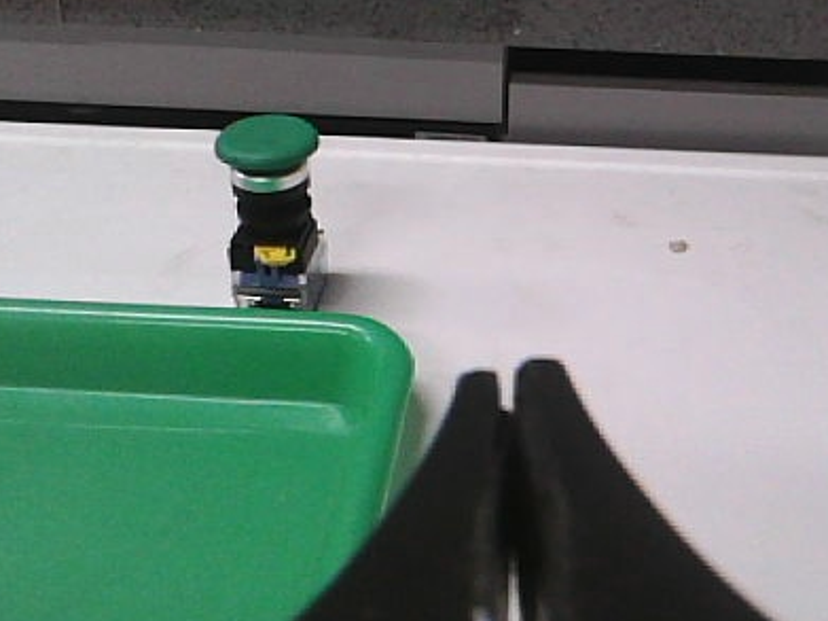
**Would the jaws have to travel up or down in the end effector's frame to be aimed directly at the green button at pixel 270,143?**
down

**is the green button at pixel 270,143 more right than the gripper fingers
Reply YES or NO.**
NO

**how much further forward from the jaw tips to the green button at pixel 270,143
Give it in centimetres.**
~26.6 cm

